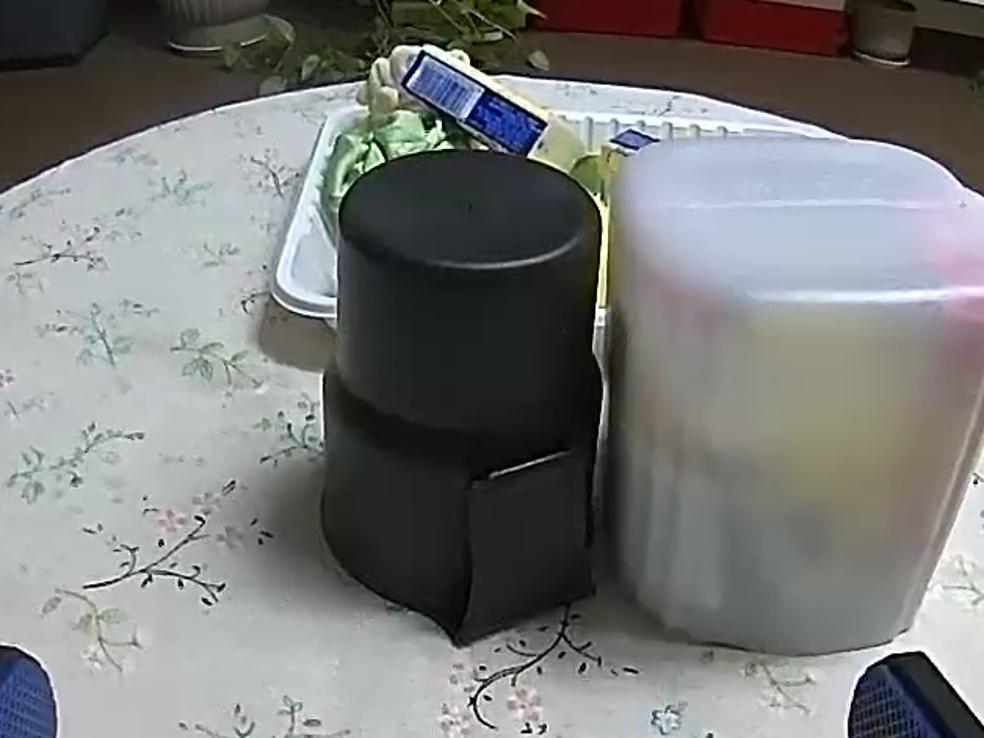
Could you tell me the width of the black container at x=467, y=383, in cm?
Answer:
Something like 7.5 cm.
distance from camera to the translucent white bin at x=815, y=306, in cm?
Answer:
Depth: 20.6 cm.
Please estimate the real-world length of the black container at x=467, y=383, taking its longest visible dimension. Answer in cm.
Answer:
Somewhere around 13.8 cm.
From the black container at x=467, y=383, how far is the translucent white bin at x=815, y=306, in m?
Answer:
They're about 0.086 m apart.
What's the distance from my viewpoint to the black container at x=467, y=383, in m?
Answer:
I'd say 0.239 m.
